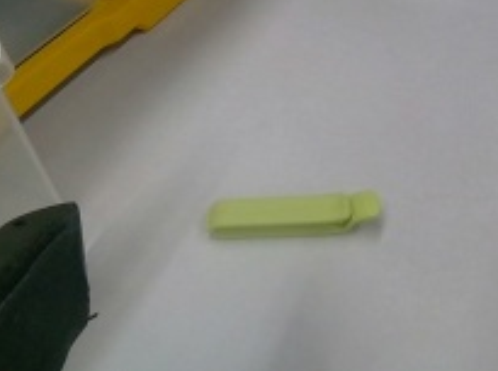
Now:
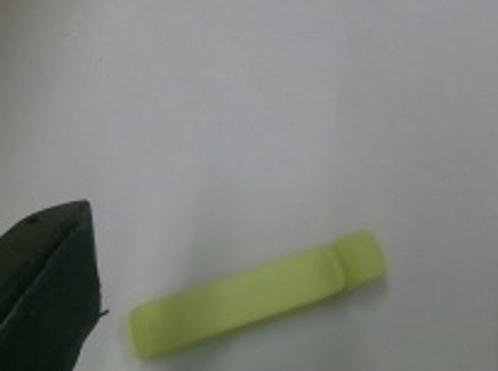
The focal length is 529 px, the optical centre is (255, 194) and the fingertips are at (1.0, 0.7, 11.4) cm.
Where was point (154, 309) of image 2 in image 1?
[227, 204]
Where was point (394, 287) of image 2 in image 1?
[386, 235]
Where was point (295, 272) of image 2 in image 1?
[318, 203]
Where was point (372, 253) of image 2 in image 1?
[373, 203]
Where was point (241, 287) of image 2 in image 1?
[283, 204]
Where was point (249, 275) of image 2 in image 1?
[290, 197]
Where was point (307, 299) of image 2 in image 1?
[321, 219]
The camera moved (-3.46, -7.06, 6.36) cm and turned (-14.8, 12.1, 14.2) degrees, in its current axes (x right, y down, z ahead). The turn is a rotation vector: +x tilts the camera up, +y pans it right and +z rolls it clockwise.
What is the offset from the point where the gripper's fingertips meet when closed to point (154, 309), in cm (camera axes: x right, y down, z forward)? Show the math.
Match in image 1: (227, 204)
Lens distortion: small
Corrected for the turn = (227, 204) rotated by (14.8, -12.1, -14.2) degrees = (96, 85)
Parallax in y = 85 - 309 = -224 px
Pixels from centre = 85 - 194 = -109 px
Depth = (focal length * move down - pixels from centre * move ahead) / parallax = (529 * (-7.06) - (-109) * 6.36) / (-224) = (-3734.74 - (-693.24)) / (-224) = -3041.5 / (-224) = 13.6 cm
Right of the camera = (x - centre x) * depth / focal length = (154 - 255) * 13.6 / 529 = -2.6 cm
Down from the camera = (y - centre y) * depth / focal length = (309 - 194) * 13.6 / 529 = 3.0 cm
From the fingertips = (right, down, depth) - fingertips = (-2.6, 3.0, 13.6) - (1.0, 0.7, 11.4) = (-3.6, 2.3, 2.2) cm
If I closed now, would that point be between the fingertips? no
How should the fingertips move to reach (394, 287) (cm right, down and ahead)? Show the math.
Match in image 1: (386, 235)
Lens distortion: small
Corrected for the turn = (386, 235) rotated by (14.8, -12.1, -14.2) degrees = (263, 79)
Parallax in y = 79 - 287 = -208 px
Pixels from centre = 79 - 194 = -115 px
Depth = (focal length * move down - pixels from centre * move ahead) / parallax = (529 * (-7.06) - (-115) * 6.36) / (-208) = (-3734.74 - (-731.4)) / (-208) = -3003.34 / (-208) = 14.4 cm
Right of the camera = (x - centre x) * depth / focal length = (394 - 255) * 14.4 / 529 = 3.8 cm
Down from the camera = (y - centre y) * depth / focal length = (287 - 194) * 14.4 / 529 = 2.5 cm
From the fingertips = (right, down, depth) - fingertips = (3.8, 2.5, 14.4) - (1.0, 0.7, 11.4) = (2.8, 1.8, 3.0) cm
If I closed now, would that point be between the fingertips? no
